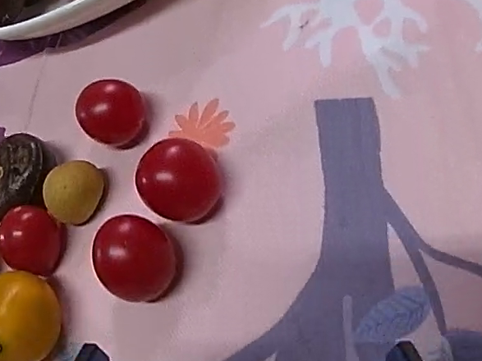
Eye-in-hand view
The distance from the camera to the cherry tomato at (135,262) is 17.4 centimetres.
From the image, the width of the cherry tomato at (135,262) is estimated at 3.1 centimetres.
